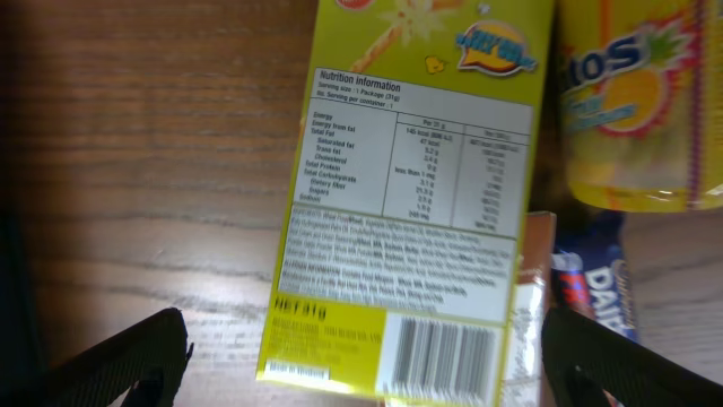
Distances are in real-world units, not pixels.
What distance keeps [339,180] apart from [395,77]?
1.49 inches

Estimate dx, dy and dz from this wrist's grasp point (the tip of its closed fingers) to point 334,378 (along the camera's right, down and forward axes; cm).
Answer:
(-0.7, 2.0, 1.9)

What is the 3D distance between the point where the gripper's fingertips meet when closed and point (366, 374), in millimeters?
27

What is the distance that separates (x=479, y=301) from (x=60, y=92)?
0.608 feet

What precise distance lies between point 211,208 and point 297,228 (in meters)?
0.070

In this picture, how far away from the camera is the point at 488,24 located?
0.119m

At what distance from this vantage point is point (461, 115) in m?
0.118

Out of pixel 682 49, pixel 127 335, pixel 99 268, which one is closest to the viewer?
pixel 127 335

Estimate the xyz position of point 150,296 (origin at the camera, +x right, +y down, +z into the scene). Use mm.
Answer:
(-100, 46, 175)

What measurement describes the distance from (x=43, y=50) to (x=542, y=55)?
0.193 metres

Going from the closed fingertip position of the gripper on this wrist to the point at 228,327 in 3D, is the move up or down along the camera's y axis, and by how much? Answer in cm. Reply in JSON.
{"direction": "down", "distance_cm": 2.7}

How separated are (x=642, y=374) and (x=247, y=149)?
0.148 metres

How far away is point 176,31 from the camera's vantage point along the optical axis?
0.149 metres

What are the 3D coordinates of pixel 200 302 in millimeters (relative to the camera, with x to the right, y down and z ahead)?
(-76, 49, 176)

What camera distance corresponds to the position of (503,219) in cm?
11.8

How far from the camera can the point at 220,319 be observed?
0.587 feet

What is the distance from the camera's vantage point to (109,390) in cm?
6.9

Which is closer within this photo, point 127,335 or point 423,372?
point 127,335

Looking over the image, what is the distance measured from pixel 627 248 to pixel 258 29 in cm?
19.6

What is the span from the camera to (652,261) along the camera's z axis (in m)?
0.177

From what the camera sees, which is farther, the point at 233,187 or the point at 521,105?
the point at 233,187

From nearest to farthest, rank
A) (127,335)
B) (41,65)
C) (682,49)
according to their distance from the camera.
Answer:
(127,335), (682,49), (41,65)

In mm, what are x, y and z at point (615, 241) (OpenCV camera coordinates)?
(110, 17, 156)

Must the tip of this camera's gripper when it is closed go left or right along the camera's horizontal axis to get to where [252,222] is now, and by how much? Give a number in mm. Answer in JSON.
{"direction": "left", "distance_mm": 48}

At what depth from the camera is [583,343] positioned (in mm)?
75

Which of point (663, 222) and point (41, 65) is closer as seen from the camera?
point (41, 65)

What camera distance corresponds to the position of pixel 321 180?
4.54 inches
